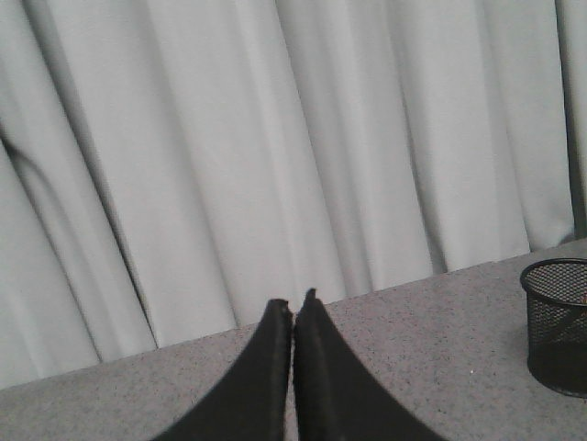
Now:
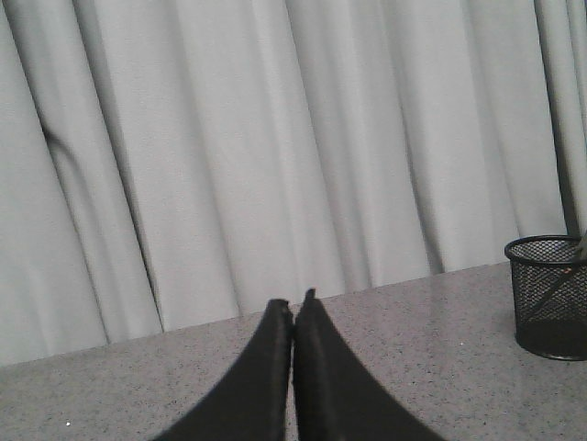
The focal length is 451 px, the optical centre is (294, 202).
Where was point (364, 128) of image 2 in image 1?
[364, 126]
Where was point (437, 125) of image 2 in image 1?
[443, 117]
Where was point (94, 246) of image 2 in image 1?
[75, 267]
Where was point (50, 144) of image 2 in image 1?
[15, 160]
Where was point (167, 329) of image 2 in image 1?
[161, 345]
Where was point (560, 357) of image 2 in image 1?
[577, 395]
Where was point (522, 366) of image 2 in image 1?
[535, 403]
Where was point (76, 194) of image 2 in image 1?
[50, 212]
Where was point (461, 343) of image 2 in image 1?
[470, 369]
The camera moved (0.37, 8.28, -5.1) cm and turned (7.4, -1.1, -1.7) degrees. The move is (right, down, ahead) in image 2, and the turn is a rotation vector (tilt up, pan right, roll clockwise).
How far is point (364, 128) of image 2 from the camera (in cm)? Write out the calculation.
Same point in image 1: (364, 126)
Lens distortion: small
Without the rotation = (364, 126) rotated by (-7.4, 1.1, 1.7) degrees = (373, 187)
Disparity in y = 187 − 128 = 59 px
Pixels from centre = 187 − 202 = -15 px
Depth = (focal length × move down − pixels from centre × move ahead) / disparity = (451 × 8.28 − (-15) × (-5.1)) / 59 = (3734.28 − 76.5) / 59 = 3657.78 / 59 = 62.0 cm
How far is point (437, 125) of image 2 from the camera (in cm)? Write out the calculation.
Same point in image 1: (443, 117)
Lens distortion: small
Without the rotation = (443, 117) rotated by (-7.4, 1.1, 1.7) degrees = (452, 180)
Disparity in y = 180 − 125 = 55 px
Pixels from centre = 180 − 202 = -22 px
Depth = (focal length × move down − pixels from centre × move ahead) / disparity = (451 × 8.28 − (-22) × (-5.1)) / 55 = (3734.28 − 112.2) / 55 = 3622.08 / 55 = 65.9 cm
